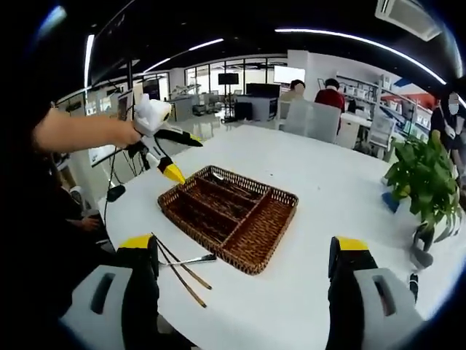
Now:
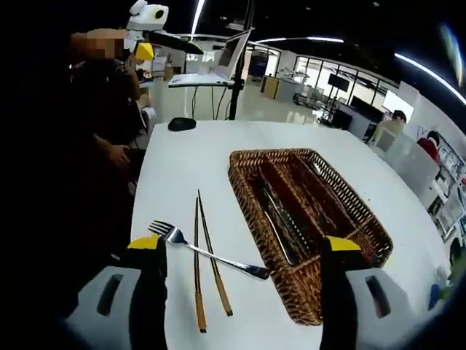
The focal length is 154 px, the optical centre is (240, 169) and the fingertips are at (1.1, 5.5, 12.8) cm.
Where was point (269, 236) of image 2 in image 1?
[200, 235]
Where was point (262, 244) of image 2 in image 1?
[201, 242]
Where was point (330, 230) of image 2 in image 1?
[243, 213]
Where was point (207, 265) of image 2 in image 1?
[181, 268]
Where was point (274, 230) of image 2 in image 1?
[206, 231]
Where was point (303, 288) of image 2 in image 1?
[241, 254]
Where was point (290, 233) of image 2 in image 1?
[216, 228]
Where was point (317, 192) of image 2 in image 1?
[223, 194]
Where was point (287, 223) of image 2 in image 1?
[211, 223]
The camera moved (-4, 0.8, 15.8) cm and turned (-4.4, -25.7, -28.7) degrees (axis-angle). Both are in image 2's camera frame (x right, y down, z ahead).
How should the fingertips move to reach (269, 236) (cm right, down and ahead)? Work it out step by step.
Same point in image 1: (200, 235)
Lens distortion: too large to triangulate
Depth by eye ≈ 18.6 cm
Right of the camera ≈ 3.8 cm
Down from the camera ≈ 8.8 cm
From the fingertips = (right, down, depth) - fingertips = (3.8, 8.8, 18.6) - (1.1, 5.5, 12.8) = (2.7, 3.3, 5.8) cm
Between the fingers? no
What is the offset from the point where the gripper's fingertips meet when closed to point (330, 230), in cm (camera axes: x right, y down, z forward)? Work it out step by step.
Same point in image 1: (243, 213)
Lens distortion: too large to triangulate
Depth by eye ≈ 24.7 cm
Right of the camera ≈ 17.7 cm
Down from the camera ≈ 12.0 cm
From the fingertips = (right, down, depth) - fingertips = (17.7, 12.0, 24.7) - (1.1, 5.5, 12.8) = (16.6, 6.5, 11.9) cm
Between the fingers? no
